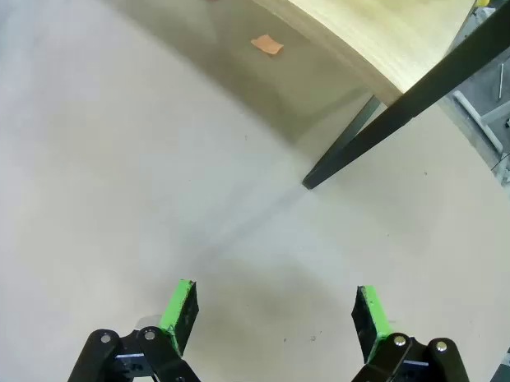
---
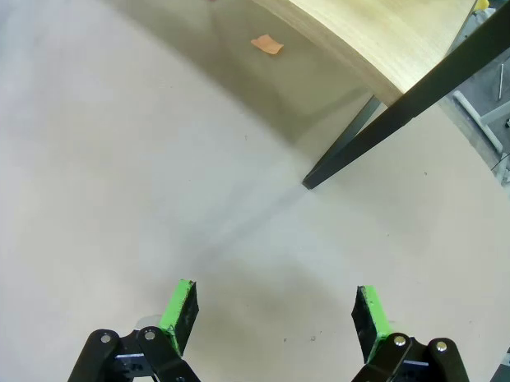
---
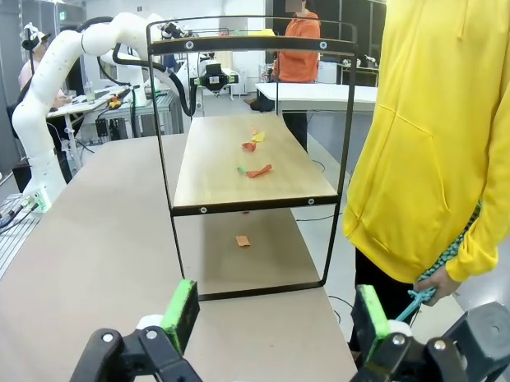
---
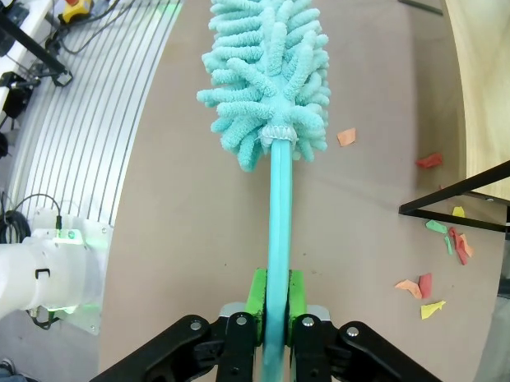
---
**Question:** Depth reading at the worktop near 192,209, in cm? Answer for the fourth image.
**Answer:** 39.7 cm

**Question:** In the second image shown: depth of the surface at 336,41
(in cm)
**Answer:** 11.7 cm

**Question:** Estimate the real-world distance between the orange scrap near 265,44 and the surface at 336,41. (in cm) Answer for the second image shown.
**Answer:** 20.1 cm

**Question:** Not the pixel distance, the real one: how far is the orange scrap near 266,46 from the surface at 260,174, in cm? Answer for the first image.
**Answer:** 14.4 cm

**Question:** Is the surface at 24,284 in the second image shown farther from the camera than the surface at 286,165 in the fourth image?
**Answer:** Yes

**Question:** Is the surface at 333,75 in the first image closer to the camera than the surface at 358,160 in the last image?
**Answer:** Yes

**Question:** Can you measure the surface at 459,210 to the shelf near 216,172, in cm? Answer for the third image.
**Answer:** 44.4 cm

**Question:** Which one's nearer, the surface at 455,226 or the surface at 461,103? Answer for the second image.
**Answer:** The surface at 455,226

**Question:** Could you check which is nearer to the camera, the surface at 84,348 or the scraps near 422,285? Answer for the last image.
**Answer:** The scraps near 422,285

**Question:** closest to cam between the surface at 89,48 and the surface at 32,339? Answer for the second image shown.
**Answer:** The surface at 32,339

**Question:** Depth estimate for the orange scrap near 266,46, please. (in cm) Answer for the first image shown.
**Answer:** 29.5 cm

